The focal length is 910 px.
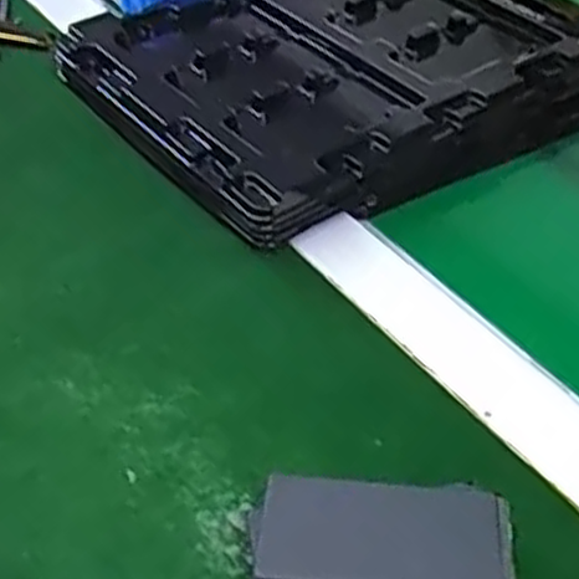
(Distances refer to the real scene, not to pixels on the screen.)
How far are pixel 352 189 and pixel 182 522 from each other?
0.191 metres

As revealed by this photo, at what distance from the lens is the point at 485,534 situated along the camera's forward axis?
31.9 centimetres

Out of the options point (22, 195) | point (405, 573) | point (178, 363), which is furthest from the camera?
point (22, 195)

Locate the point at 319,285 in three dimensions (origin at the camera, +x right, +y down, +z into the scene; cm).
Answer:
(1.5, -0.2, 44.2)

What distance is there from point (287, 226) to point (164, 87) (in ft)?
0.393

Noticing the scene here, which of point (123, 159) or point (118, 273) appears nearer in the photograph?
point (118, 273)

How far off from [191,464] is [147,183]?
0.181m

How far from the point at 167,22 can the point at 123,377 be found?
27.4 cm

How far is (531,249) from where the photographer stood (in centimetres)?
46.9

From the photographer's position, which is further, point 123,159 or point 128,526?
point 123,159

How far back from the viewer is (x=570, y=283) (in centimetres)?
45.9

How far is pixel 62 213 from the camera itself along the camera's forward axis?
19.02 inches

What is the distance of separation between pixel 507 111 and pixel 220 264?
0.199 m

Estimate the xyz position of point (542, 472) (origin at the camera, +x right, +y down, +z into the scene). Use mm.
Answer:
(102, 74, 367)

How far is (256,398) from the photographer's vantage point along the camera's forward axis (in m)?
0.390

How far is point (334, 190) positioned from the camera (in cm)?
45.0

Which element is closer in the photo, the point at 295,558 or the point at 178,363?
the point at 295,558

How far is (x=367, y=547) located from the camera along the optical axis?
1.035 feet

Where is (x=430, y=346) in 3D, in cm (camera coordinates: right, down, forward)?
(6.4, 2.6, 41.1)

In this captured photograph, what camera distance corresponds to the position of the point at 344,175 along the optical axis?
45.8 cm

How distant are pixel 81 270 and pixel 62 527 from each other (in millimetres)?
145

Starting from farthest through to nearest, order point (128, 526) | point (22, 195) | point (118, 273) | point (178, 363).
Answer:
1. point (22, 195)
2. point (118, 273)
3. point (178, 363)
4. point (128, 526)

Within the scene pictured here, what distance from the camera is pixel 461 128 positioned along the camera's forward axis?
49.9 centimetres
